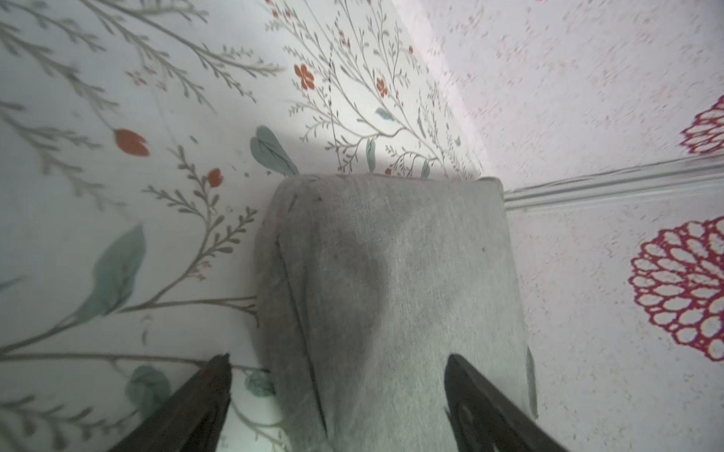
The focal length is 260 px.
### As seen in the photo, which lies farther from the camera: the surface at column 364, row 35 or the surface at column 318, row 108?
The surface at column 364, row 35 is further away.

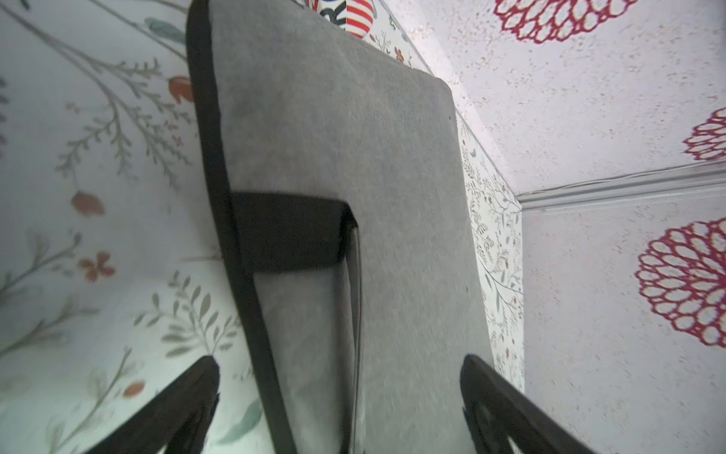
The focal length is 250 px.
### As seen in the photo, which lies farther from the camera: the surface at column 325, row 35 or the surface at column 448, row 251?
The surface at column 448, row 251 is further away.

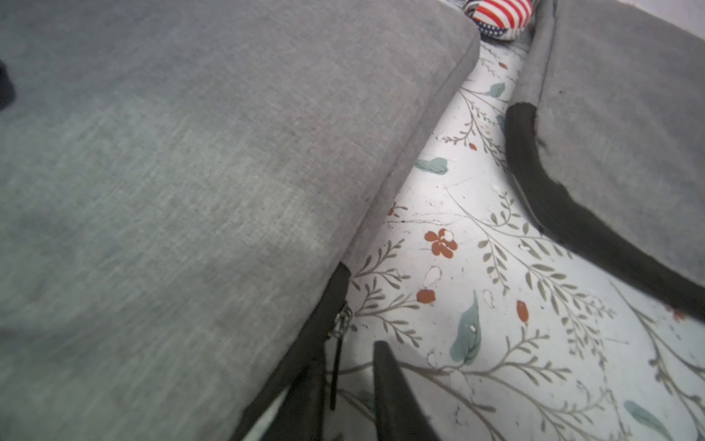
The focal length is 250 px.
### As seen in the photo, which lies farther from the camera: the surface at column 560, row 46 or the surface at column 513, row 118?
The surface at column 560, row 46 is further away.

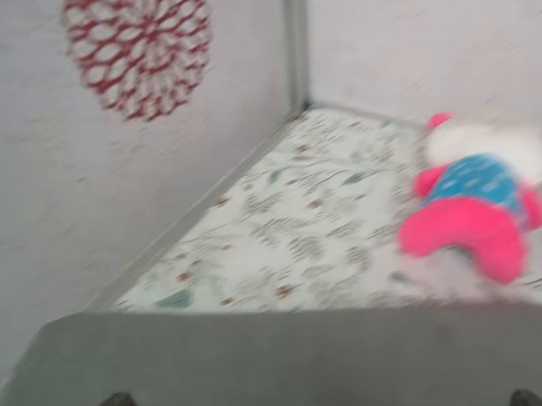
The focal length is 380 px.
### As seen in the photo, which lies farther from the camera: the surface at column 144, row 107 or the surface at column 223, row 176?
The surface at column 223, row 176 is further away.

